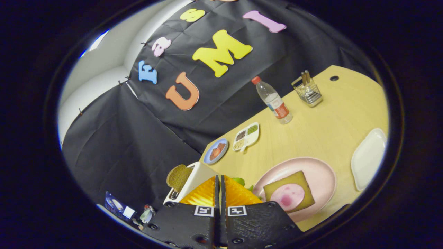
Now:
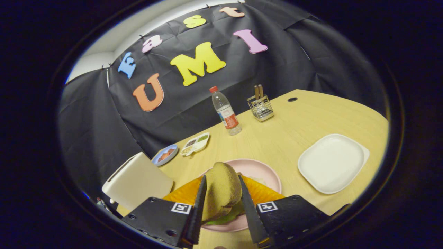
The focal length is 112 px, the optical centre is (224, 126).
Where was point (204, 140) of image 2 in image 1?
[255, 132]
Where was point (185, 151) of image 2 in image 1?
[237, 145]
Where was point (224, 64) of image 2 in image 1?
[250, 48]
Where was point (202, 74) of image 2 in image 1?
[231, 62]
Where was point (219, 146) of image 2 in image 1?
[274, 137]
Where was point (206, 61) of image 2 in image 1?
[231, 48]
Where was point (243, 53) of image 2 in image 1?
[264, 34]
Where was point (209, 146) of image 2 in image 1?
[262, 138]
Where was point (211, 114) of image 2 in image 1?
[254, 100]
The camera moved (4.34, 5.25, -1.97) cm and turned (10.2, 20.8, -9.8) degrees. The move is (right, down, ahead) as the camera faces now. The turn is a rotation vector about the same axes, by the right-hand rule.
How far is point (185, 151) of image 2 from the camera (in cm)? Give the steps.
Match in image 1: (237, 145)
Lens distortion: too large to triangulate
Estimated depth ≈ 51.6 cm
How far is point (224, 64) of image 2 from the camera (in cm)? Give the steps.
Match in image 1: (250, 48)
Lens distortion: too large to triangulate
Estimated depth ≈ 69.5 cm
